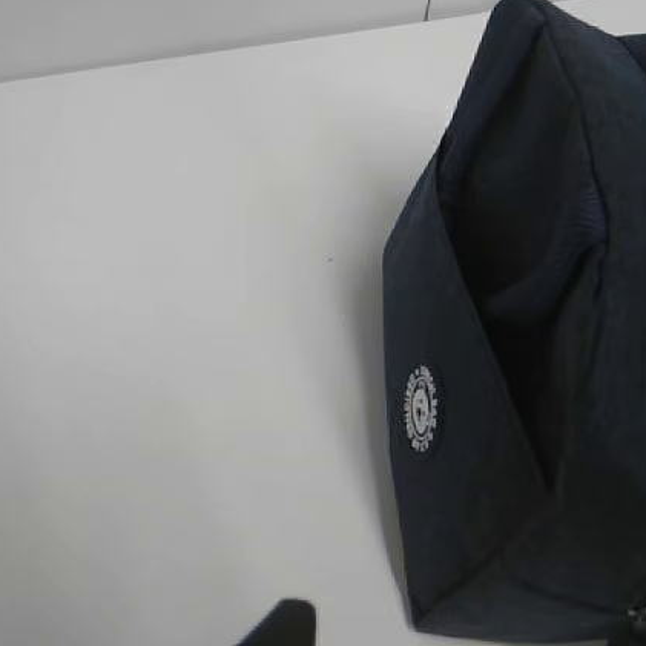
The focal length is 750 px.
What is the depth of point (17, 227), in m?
0.422
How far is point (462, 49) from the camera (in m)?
0.631
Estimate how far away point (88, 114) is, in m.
0.501
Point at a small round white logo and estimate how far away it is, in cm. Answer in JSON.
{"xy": [421, 408], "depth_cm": 33.5}
